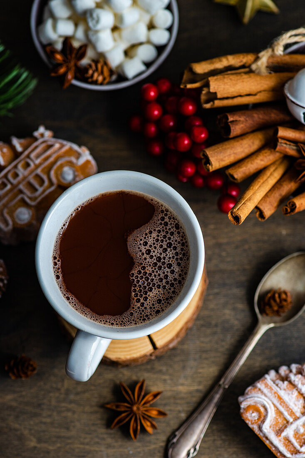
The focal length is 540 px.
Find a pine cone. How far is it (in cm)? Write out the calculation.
Position in the image: (276, 302)
Endpoints: (261, 311), (291, 294)
Size in the image = √((291 - 261)² + (311 - 294)²) = 34 px
Actual size ≈ 2.2 cm
Distance = focal length · actual size / size in the image = 540 · 2.2 / 34 = 34.9 cm
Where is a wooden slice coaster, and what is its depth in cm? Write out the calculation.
Position in the image: (150, 341)
Endpoints: (70, 339), (201, 305)
Size in the image = √((201 - 70)² + (339 - 305)²) = 135 px
Actual size ≈ 8.6 cm
Distance = focal length · actual size / size in the image = 540 · 8.6 / 135 = 34.4 cm
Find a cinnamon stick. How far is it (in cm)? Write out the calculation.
Position in the image: (242, 88)
Endpoints: (201, 94), (294, 75)
Size in the image = √((294 - 201)² + (94 - 75)²) = 95 px
Actual size ≈ 5.9 cm
Distance = focal length · actual size / size in the image = 540 · 5.9 / 95 = 33.5 cm
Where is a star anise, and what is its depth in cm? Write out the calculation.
Position in the image: (137, 409)
Endpoints: (136, 439), (137, 383)
Size in the image = √((137 - 136)² + (439 - 383)²) = 56 px
Actual size ≈ 3.7 cm
Distance = focal length · actual size / size in the image = 540 · 3.7 / 56 = 35.7 cm
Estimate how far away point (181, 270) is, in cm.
29.8
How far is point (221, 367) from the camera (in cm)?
35.8
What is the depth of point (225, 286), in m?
0.363
